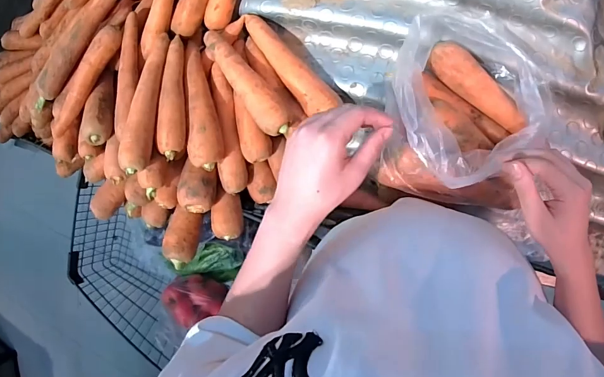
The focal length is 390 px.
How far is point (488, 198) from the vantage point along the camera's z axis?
0.484 metres

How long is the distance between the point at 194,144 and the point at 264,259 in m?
0.206

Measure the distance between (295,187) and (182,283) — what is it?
0.848m

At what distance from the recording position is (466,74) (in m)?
0.434

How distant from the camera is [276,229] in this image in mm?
374

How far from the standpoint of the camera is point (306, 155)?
0.351m

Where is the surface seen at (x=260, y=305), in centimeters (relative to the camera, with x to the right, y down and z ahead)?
(-4.6, 11.7, 38.6)

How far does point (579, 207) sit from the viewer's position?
0.941 feet

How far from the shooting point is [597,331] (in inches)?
12.59

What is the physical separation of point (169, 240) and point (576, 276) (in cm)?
52.4

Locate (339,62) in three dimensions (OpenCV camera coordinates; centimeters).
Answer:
(4.7, -18.3, 54.3)

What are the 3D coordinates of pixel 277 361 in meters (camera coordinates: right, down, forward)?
(-0.020, 0.108, 0.231)

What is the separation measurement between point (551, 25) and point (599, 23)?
85 millimetres

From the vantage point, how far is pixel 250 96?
504mm

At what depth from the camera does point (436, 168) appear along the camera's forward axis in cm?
36.7

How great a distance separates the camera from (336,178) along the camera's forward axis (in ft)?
1.160
